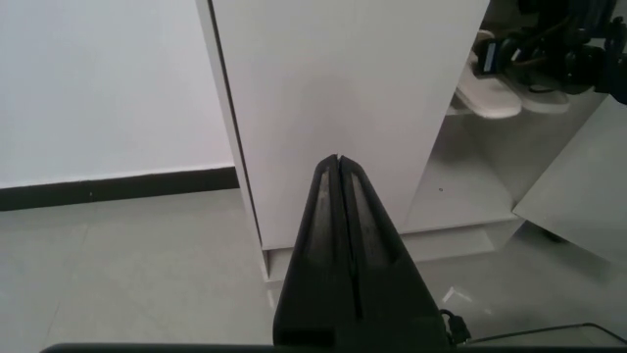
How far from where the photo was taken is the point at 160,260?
52.6 cm

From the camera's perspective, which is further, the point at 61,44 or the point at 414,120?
the point at 61,44

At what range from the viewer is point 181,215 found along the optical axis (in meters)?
0.58

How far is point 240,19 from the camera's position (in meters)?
0.20

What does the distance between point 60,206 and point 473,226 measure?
29.75 inches

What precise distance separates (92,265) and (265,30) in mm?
510

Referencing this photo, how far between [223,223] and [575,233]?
1.708 ft

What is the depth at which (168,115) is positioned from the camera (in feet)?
1.61

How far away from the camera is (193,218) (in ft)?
1.88

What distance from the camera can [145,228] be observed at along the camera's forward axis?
0.56 metres

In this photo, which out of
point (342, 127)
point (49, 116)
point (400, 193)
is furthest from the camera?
point (49, 116)

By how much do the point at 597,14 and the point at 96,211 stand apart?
0.72 metres

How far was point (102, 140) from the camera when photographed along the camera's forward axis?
0.51 meters

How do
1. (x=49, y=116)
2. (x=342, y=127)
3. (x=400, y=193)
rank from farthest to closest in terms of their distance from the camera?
(x=49, y=116), (x=400, y=193), (x=342, y=127)

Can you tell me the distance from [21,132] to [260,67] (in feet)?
1.56

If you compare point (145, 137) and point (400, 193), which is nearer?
point (400, 193)

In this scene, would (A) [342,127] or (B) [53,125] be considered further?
(B) [53,125]

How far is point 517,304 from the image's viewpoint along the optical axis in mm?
494

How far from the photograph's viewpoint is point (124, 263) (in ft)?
1.71

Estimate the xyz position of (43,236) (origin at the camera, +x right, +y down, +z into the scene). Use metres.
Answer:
(-0.464, 0.099, 0.551)

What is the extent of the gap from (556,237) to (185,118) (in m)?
0.68

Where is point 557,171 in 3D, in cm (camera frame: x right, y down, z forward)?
(30.9, -1.1, 39.3)

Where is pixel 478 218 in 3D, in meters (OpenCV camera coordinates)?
(0.241, 0.055, 0.455)
